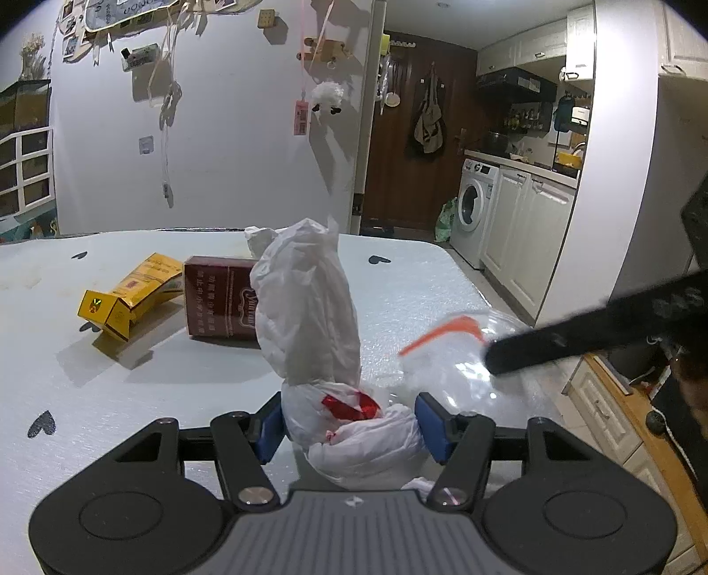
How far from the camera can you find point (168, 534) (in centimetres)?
4.5

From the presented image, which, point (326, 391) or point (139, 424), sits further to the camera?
point (139, 424)

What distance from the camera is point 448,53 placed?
2.184m

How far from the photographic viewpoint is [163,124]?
0.744m

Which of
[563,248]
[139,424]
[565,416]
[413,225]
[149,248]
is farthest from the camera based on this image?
[413,225]

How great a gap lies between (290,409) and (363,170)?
0.932 meters

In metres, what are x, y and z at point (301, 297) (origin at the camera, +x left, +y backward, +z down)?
(0.021, -0.123, -0.009)

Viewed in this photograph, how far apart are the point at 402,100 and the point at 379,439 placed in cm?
308.8

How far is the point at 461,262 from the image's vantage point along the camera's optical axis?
8.453 ft

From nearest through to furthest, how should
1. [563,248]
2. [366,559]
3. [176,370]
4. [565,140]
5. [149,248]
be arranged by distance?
[366,559] → [176,370] → [149,248] → [563,248] → [565,140]

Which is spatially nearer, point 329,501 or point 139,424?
point 329,501

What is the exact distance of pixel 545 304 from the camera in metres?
1.537

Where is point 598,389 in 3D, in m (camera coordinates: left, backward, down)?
(-1.010, -1.082, 0.278)

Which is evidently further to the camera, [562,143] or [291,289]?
[562,143]

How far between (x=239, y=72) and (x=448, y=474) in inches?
40.41

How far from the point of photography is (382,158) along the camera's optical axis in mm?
2697

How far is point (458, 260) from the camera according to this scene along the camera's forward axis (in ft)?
8.522

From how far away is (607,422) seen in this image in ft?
3.294

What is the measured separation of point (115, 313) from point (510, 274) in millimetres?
2131

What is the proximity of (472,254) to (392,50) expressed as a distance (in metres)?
1.983

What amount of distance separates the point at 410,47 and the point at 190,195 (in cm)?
260.6

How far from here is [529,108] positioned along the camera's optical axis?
6.846ft

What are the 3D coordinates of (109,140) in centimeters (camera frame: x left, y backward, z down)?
(81.1, -73.2, -59.9)
